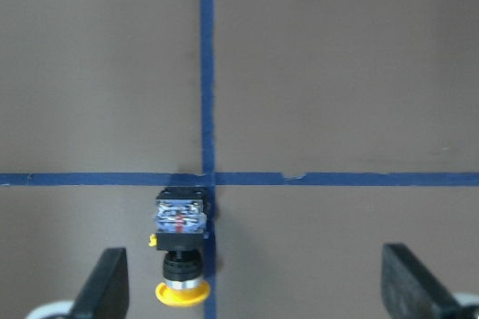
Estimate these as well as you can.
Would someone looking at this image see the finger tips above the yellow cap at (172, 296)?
Yes.

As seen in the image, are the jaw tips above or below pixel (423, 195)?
Below.

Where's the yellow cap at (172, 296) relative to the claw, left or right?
Left.

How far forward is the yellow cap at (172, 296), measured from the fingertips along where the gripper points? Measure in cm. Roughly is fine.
16 cm.

